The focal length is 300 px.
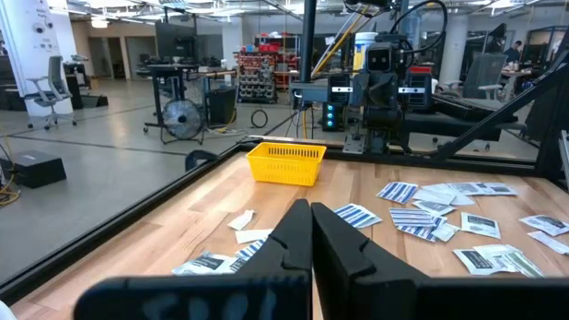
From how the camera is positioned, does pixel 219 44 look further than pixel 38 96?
Yes

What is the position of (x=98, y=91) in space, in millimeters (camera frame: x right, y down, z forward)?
(-2841, -1043, 4553)

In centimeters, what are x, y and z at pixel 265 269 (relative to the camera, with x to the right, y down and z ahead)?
(-0.4, 2.2, 6.0)

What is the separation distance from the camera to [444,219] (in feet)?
1.790

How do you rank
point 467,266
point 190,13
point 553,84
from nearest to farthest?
point 467,266, point 553,84, point 190,13

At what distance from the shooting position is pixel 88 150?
9.993 ft

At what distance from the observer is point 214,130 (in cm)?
350.5

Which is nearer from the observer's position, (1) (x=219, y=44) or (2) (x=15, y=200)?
(2) (x=15, y=200)

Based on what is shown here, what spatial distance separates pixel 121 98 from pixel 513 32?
5701mm

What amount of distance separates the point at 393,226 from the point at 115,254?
458 mm

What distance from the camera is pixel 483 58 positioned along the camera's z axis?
9.252 ft

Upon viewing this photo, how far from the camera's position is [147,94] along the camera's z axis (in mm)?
5151

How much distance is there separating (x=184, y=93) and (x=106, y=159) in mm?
1106

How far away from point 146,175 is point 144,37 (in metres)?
2.711

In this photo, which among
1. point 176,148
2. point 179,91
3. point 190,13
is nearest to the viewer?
point 176,148

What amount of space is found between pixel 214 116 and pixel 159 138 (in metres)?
0.664

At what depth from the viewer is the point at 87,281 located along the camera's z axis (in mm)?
395

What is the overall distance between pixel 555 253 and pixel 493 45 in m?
3.708

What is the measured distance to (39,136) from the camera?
11.272ft

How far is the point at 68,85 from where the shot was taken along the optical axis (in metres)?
3.953

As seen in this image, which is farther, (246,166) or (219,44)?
(219,44)

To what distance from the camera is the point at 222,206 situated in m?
0.581

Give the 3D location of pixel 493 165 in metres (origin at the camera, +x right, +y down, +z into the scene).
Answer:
(0.529, 0.014, 0.744)
